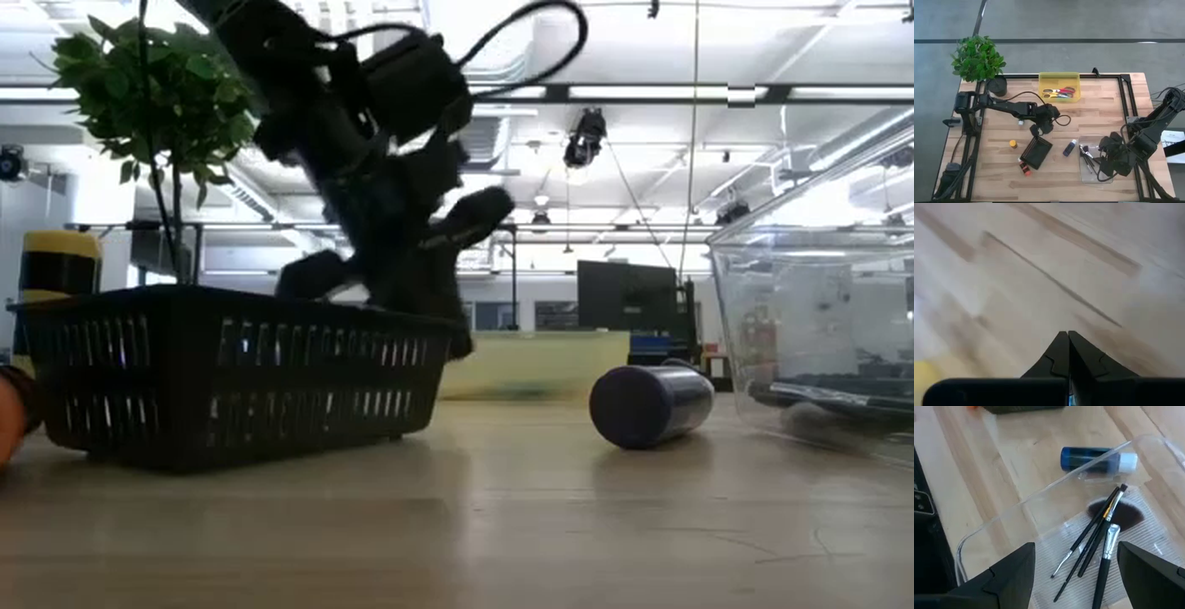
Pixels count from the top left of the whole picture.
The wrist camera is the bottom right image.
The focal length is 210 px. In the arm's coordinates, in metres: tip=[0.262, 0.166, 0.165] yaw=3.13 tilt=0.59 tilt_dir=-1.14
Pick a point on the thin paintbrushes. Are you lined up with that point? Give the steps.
Thin paintbrushes: at (1089, 542)
Where the gripper would land: (1105, 554)
Error right in the image ≈ -0.020 m
Error up in the image ≈ 0.015 m
Image right, in the arm's axes = (cos(yaw), sin(yaw)) = (cos(3.13), sin(3.13)) = (-1.000, 0.012)
Image up, in the arm's axes = (-sin(yaw), cos(yaw)) = (-0.012, -1.000)
Move = error right * image right + error up * image up = -0.020 * (-1.000, 0.012) + 0.015 * (-0.012, -1.000) = (0.020, -0.015) m
New position = tip + move = (0.262, 0.166) + (0.020, -0.015) = (0.282, 0.151) m
Length of the move = sqrt(0.020^2 + (-0.015)^2) = 0.025 m
Lined up (within 0.02 m)? 0.025 >= 0.02, so no
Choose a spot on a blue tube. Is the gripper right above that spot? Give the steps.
Blue tube: at (1078, 456)
Where the gripper would land: (1105, 554)
Error right in the image ≈ -0.028 m
Error up in the image ≈ 0.128 m
Image right, in the arm's axes = (cos(yaw), sin(yaw)) = (cos(3.13), sin(3.13)) = (-1.000, 0.012)
Image up, in the arm's axes = (-sin(yaw), cos(yaw)) = (-0.012, -1.000)
Move = error right * image right + error up * image up = -0.028 * (-1.000, 0.012) + 0.128 * (-0.012, -1.000) = (0.026, -0.128) m
New position = tip + move = (0.262, 0.166) + (0.026, -0.128) = (0.288, 0.038) m
Length of the move = sqrt(0.026^2 + (-0.128)^2) = 0.131 m
Lined up (within 0.02 m)? 0.131 >= 0.02, so no
